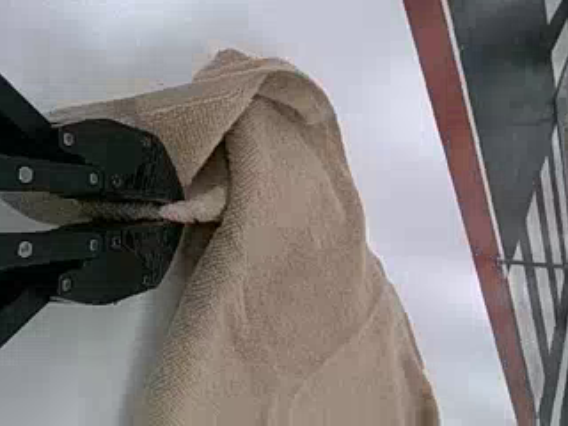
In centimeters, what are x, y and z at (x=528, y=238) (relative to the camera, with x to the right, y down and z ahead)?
(273.3, 28.9, 408.7)

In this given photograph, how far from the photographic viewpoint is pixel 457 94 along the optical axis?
2686 mm

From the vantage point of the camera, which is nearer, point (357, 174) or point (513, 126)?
point (357, 174)

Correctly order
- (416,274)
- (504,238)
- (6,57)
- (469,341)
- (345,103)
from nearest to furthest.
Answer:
(6,57) < (345,103) < (416,274) < (469,341) < (504,238)

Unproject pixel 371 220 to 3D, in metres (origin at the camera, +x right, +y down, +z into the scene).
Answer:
(0.089, 0.008, 0.382)

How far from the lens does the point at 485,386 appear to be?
2.033 feet

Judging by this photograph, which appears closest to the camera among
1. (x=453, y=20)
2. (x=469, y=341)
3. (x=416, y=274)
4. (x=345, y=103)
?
(x=345, y=103)

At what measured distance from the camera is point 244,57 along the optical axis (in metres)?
0.245

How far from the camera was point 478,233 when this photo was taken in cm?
294.2

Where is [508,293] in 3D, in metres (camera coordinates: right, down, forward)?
(2.150, 0.775, 3.512)

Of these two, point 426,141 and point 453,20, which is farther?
point 453,20

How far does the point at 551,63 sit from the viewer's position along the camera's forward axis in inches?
202.55

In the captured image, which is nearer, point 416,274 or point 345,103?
point 345,103

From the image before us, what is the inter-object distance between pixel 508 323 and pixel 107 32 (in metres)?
4.139

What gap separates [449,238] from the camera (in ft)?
1.693

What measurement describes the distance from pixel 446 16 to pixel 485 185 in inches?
54.02

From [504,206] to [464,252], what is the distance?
135.46 inches

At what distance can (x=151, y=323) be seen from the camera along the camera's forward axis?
224mm

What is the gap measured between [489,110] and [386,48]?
3314 mm

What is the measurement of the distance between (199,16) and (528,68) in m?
5.144

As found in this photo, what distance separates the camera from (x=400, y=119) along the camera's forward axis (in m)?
0.421

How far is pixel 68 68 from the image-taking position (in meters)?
0.195

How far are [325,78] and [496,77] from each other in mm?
3743
